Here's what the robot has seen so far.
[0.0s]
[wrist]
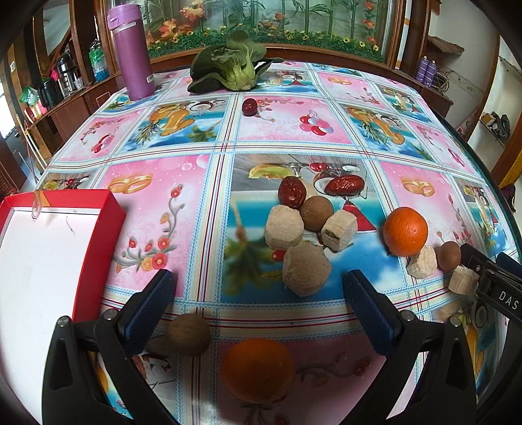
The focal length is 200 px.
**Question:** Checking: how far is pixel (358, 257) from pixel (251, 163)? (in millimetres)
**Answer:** roughly 113 millimeters

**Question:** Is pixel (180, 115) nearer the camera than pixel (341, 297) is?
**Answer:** nope

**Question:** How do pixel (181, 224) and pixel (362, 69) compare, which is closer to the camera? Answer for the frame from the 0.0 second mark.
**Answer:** pixel (181, 224)

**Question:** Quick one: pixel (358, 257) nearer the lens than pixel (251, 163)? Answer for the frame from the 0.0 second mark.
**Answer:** yep

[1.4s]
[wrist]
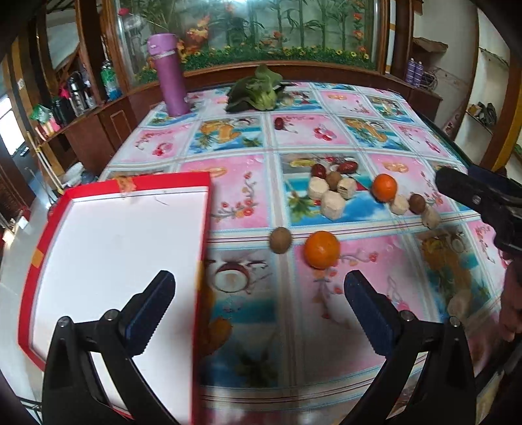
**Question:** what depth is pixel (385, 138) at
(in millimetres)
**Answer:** roughly 315 millimeters

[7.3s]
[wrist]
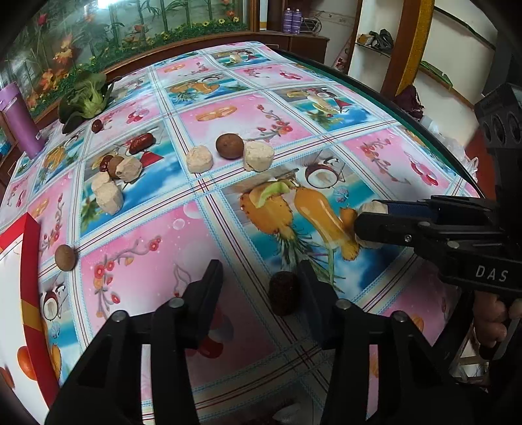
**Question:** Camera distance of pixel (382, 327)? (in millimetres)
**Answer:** roughly 62 millimeters

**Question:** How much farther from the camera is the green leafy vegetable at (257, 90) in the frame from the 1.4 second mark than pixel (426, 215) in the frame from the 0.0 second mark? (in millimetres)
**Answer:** 206 millimeters

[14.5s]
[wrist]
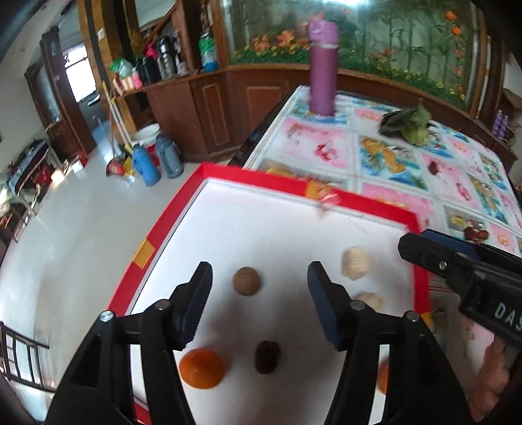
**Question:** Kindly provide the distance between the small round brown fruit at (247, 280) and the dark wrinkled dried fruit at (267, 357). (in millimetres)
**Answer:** roughly 60 millimeters

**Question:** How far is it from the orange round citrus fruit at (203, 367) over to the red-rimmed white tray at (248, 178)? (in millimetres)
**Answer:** roughly 189 millimeters

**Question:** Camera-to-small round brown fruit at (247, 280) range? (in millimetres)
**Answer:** roughly 147 millimeters

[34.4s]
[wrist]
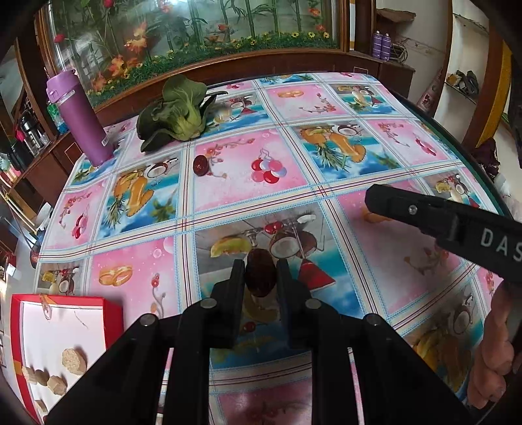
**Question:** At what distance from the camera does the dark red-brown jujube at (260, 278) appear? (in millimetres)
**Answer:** roughly 113 millimeters

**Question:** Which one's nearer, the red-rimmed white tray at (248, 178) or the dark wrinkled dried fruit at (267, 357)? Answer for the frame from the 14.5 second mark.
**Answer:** the dark wrinkled dried fruit

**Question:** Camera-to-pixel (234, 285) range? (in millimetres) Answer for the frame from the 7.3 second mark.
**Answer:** roughly 120 millimeters

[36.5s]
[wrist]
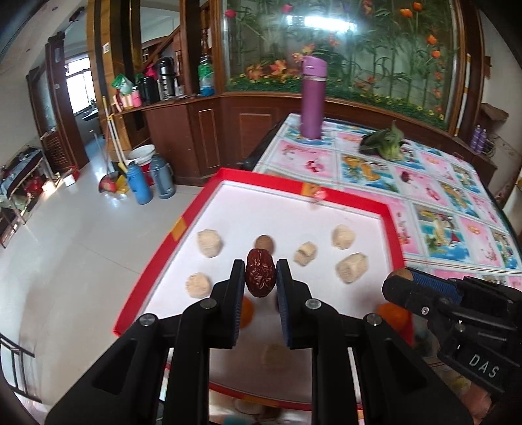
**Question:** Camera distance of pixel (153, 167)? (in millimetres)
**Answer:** roughly 1344 millimeters

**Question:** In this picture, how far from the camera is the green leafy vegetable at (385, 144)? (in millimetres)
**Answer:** roughly 398 millimeters

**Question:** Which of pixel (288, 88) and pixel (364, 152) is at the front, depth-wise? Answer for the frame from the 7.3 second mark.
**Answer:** pixel (364, 152)

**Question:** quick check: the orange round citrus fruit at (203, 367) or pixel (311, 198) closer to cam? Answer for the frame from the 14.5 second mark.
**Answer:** the orange round citrus fruit at (203, 367)

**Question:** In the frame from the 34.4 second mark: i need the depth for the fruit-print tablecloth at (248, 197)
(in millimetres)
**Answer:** roughly 207 millimeters

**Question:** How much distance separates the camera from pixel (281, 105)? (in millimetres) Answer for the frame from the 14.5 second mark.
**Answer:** roughly 405 millimeters

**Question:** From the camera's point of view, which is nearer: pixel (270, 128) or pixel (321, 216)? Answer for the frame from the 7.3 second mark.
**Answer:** pixel (321, 216)

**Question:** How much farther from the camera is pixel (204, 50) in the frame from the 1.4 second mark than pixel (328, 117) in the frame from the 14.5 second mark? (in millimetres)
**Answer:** 521 millimeters

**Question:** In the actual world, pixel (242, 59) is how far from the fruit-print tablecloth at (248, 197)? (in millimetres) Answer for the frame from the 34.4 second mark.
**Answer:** roughly 1050 millimeters

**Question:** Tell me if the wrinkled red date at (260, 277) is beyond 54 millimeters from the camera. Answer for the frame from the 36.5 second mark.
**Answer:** yep

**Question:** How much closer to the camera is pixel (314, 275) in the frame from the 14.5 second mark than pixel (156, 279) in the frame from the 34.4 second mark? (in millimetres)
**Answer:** 59 millimeters

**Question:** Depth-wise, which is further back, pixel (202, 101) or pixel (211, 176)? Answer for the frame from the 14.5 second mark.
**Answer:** pixel (202, 101)

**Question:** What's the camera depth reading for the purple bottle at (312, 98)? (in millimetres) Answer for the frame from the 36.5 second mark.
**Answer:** roughly 424 millimeters

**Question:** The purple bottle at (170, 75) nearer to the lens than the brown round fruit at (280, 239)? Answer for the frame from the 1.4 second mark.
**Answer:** nope

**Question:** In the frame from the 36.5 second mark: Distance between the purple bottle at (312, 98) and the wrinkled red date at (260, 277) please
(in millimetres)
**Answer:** roughly 471 millimeters

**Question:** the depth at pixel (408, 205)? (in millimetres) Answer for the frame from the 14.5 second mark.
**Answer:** roughly 217 millimeters

